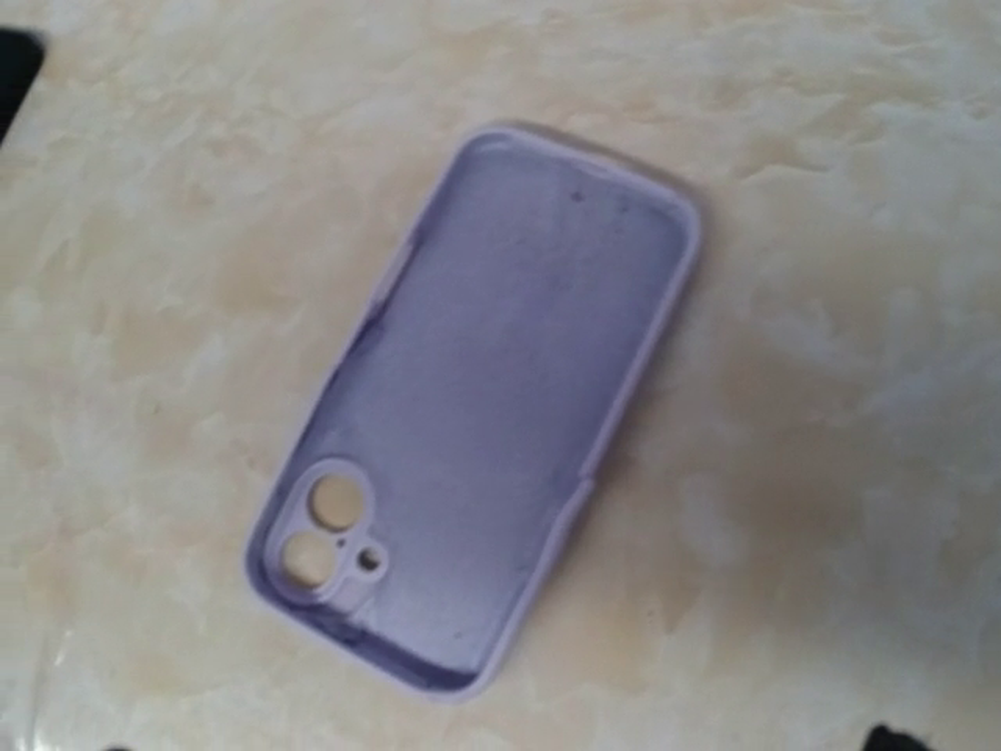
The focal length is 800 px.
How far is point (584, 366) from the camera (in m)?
0.22
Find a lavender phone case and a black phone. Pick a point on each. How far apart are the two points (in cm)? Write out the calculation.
Lavender phone case: pixel (474, 398), depth: about 21.9 cm
Black phone: pixel (22, 50), depth: about 27.3 cm
Offset in the image plane: about 22.4 cm
Depth offset = 27.3 - 21.9 = 5.4 cm
Straight-line distance = sqrt(offset in the image plane^2 + depth offset^2) = sqrt(22.4^2 + 5.4^2) = 23.0 cm
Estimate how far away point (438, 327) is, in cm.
22.5
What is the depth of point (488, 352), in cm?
22.1
